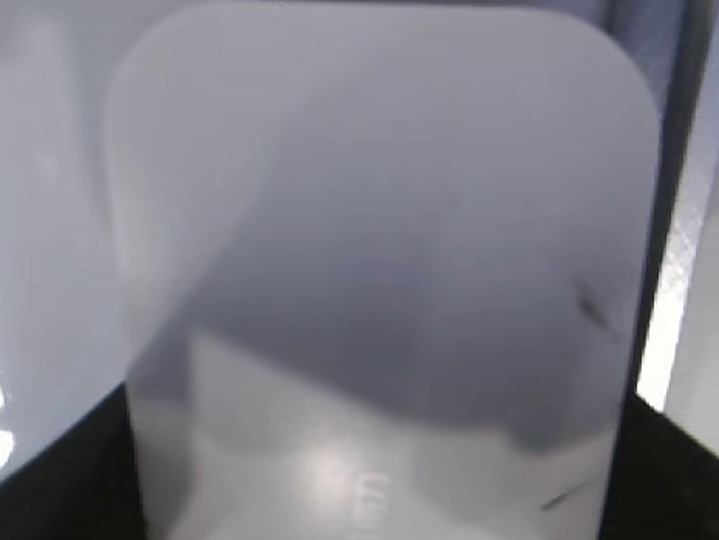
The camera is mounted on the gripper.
- sensor-to-pixel (657, 58) distance (cm): 11
- pixel (410, 319) vs pixel (61, 132) nearer camera: pixel (410, 319)
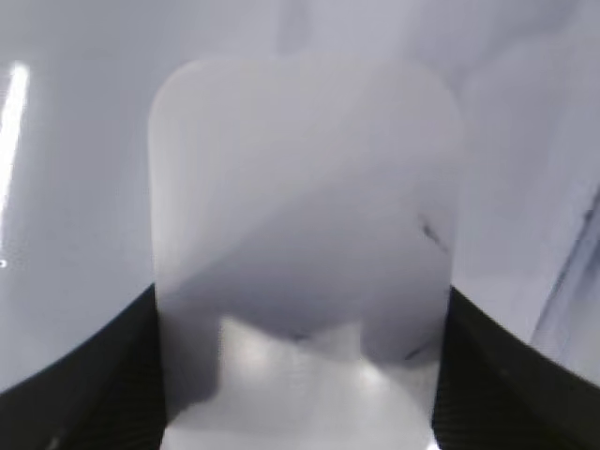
- sensor-to-eraser seen at (304, 217) distance (cm): 9
- pixel (144, 382) vs pixel (151, 80) nearer camera: pixel (144, 382)
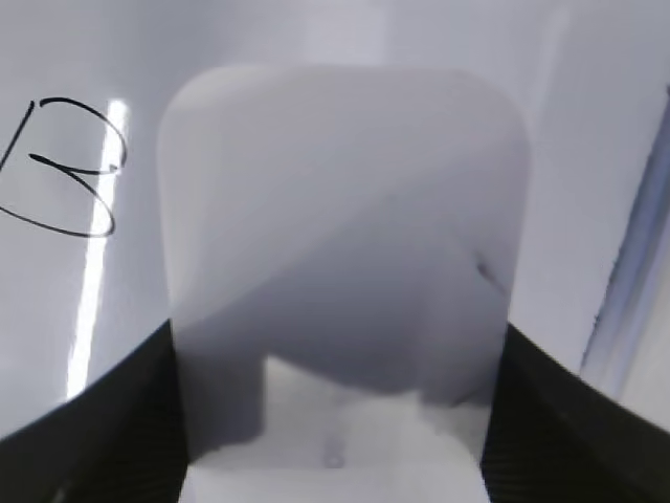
- sensor-to-pixel (193, 312) distance (cm): 9
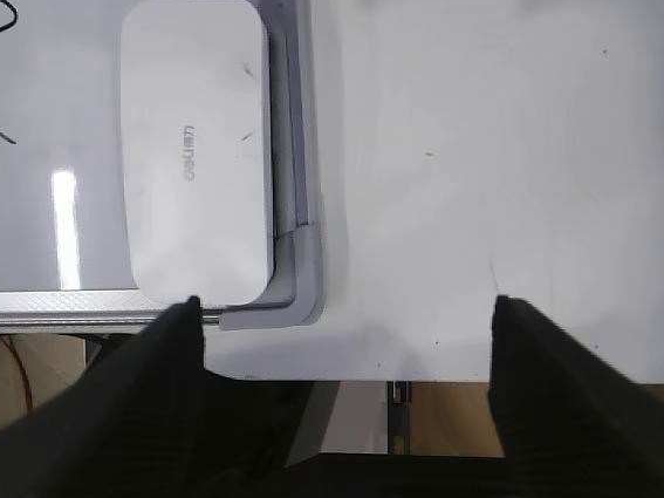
- sensor-to-pixel (596, 168) distance (cm): 26
